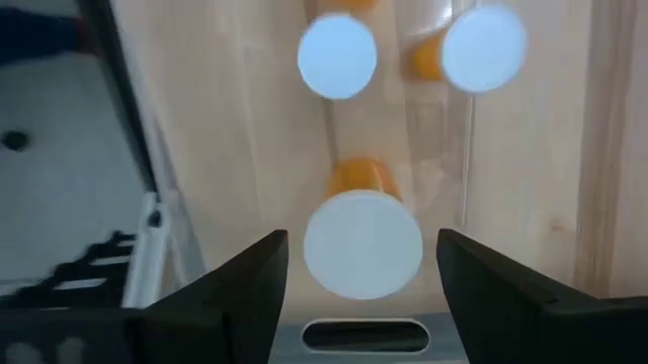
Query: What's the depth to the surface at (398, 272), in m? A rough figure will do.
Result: The depth of the surface at (398, 272) is 0.13 meters.
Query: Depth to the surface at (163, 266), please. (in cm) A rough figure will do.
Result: From the lens, the surface at (163, 266) is about 19 centimeters away.
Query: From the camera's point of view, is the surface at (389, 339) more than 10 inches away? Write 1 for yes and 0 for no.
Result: 0
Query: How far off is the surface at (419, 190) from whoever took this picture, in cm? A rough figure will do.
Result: The estimated depth of the surface at (419, 190) from the camera is 19 centimeters.
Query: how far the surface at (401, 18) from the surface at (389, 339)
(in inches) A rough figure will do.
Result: Measured point to point, the surface at (401, 18) and the surface at (389, 339) are 8 inches apart.
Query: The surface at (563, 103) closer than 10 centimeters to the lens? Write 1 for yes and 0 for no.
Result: 0
